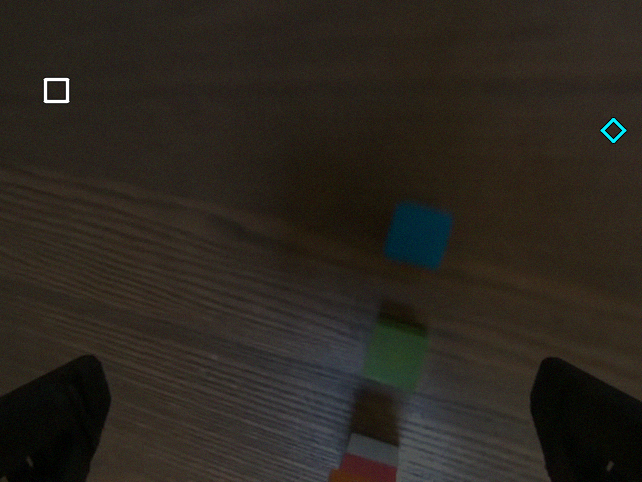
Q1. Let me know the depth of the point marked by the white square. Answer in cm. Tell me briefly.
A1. Approximately 28.2 centimeters.

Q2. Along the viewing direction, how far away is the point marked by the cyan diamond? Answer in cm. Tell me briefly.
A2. Its depth is about 22.1 centimeters.

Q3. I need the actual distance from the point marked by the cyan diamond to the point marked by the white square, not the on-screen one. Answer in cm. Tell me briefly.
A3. Around 32.7 centimeters.

